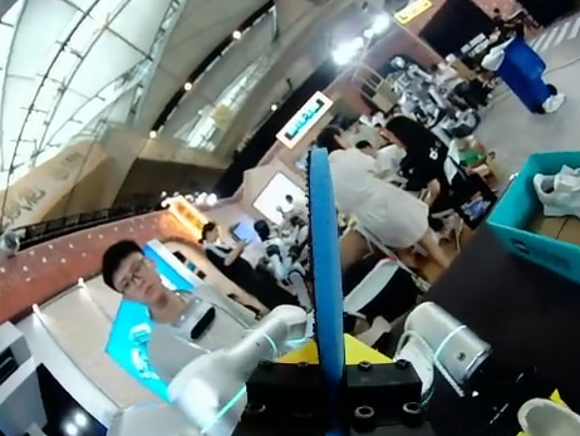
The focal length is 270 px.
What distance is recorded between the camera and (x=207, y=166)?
7143mm

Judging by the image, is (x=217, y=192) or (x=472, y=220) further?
(x=217, y=192)

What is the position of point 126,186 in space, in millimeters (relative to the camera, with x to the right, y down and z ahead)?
(-3670, -749, 5043)

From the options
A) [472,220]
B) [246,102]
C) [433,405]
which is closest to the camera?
[433,405]

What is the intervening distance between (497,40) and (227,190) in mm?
8205

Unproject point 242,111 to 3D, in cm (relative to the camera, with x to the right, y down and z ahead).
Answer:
(-133.8, -285.4, 665.8)

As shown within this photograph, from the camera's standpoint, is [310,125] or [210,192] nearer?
[310,125]

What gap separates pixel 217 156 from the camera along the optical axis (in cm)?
724.6

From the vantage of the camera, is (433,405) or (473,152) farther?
(473,152)

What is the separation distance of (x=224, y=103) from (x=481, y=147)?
5.793 m

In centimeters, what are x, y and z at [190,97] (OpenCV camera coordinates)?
(-235.0, -272.4, 528.7)

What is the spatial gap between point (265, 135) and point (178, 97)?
9.344 feet

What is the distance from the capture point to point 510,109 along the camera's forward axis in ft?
8.280

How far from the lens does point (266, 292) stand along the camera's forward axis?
10.505ft

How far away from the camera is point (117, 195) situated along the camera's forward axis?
4.925m

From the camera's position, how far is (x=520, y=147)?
1.898m

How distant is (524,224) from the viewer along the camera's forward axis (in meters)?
0.564

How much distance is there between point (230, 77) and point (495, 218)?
6.541m

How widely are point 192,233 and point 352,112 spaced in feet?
16.275

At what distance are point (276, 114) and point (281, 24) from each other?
8.587 feet

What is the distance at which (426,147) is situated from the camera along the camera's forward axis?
165.5cm

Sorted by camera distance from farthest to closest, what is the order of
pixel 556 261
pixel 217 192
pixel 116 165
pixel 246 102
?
1. pixel 217 192
2. pixel 246 102
3. pixel 116 165
4. pixel 556 261

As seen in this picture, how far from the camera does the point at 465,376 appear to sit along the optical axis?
33.2cm
